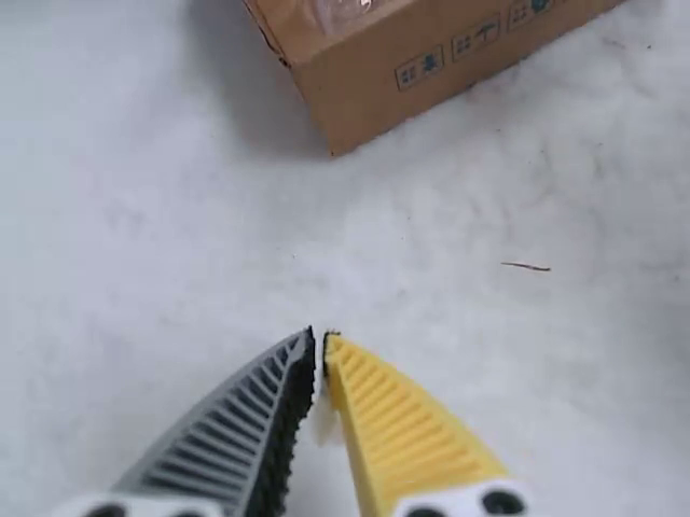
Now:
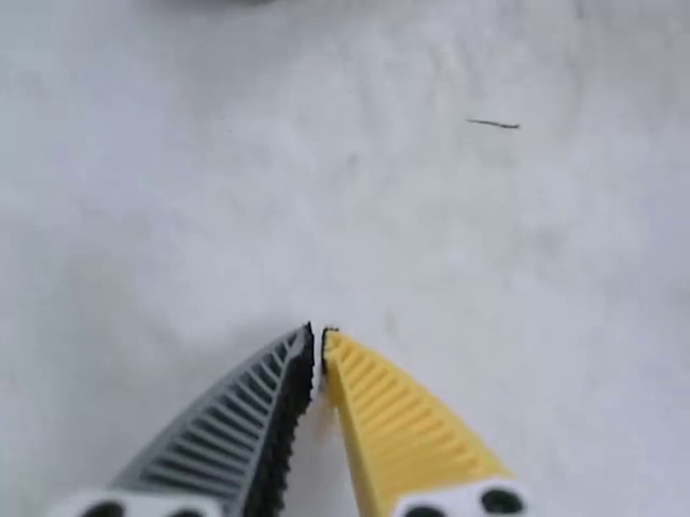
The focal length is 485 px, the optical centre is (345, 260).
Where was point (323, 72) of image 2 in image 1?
[380, 220]
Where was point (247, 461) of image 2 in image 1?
on the gripper
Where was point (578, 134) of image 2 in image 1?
[603, 279]
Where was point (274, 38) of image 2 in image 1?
[340, 191]
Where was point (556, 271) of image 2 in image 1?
[592, 403]
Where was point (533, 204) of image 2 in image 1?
[566, 339]
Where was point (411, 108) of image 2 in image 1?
[455, 251]
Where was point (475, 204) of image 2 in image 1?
[514, 337]
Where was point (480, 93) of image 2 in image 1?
[514, 241]
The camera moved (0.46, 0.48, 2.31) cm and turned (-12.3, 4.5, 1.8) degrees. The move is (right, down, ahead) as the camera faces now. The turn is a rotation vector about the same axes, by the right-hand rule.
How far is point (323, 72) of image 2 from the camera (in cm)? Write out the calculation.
Match in image 1: (380, 220)
Lens distortion: small
Without the rotation = (380, 220) rotated by (12.3, -4.5, -1.8) degrees = (339, 111)
Shift in y = 111 − 72 = 39 px
Pixels from centre = 111 − 260 = -149 px
Depth = (focal length × move down − pixels from centre × move ahead) ÷ shift = (485 × 0.48 − (-149) × 2.31) ÷ 39 = (232.8 − (-344.19)) ÷ 39 = 576.99 ÷ 39 = 14.8 cm
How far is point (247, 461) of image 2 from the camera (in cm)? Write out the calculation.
Match in image 1: it moves with the camera, so can't triangulate
Depth ≈ 8.8 cm
